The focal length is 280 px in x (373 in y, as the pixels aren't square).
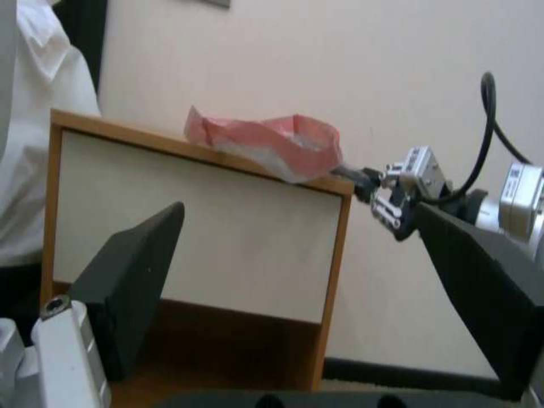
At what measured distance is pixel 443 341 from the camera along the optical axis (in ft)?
2.79

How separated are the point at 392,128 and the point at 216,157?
1.859ft

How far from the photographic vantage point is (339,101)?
0.72 m

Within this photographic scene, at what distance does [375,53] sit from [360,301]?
19.93 inches

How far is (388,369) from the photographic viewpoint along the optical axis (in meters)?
0.84

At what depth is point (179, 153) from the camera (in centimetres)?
34.1

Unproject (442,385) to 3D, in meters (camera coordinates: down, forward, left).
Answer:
(0.419, 0.860, -0.523)

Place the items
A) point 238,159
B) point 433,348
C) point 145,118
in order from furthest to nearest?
point 433,348 > point 145,118 > point 238,159

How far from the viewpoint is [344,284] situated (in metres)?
0.79

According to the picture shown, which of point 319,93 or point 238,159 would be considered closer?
point 238,159

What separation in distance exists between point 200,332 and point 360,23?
723 mm

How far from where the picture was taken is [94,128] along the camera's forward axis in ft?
1.08

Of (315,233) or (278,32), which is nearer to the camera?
(315,233)

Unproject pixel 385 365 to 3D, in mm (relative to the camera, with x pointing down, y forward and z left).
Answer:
(361, 836, -335)

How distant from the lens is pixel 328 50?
0.70 meters

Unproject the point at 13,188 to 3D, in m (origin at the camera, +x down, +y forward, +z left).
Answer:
(-0.016, 0.369, 0.347)

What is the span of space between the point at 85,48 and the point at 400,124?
766 mm

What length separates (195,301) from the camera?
388 mm

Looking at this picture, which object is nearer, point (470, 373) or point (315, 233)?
point (315, 233)

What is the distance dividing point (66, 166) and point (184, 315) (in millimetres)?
457

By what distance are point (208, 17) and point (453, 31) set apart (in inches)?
24.76

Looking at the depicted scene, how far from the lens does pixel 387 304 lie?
80.9 centimetres

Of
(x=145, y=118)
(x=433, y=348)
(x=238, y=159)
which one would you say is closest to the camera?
(x=238, y=159)
